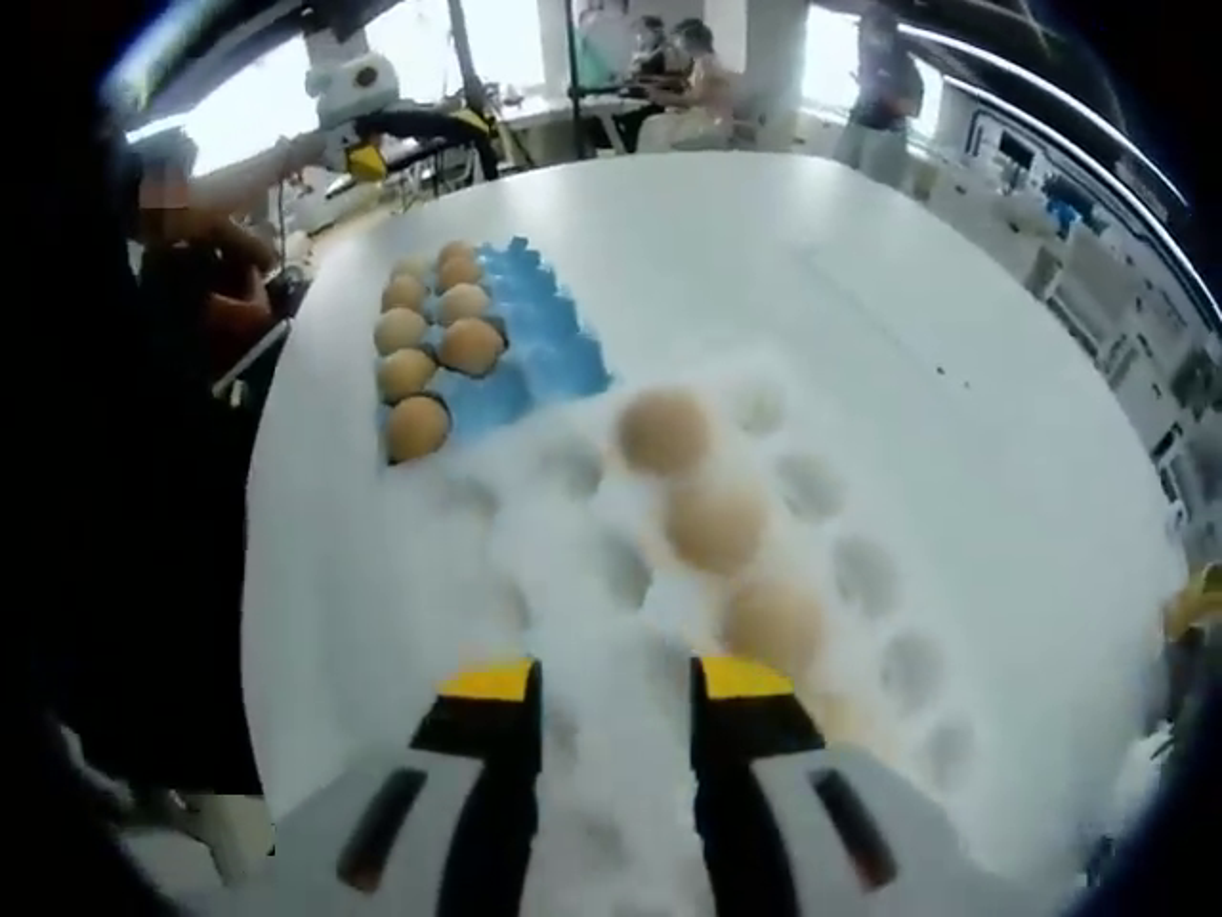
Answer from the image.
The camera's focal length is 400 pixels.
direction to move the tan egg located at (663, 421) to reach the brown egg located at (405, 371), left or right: left
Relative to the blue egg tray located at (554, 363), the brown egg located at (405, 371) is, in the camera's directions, 8.5 centimeters to the left, 0.5 centimeters down and 2.1 centimeters back.
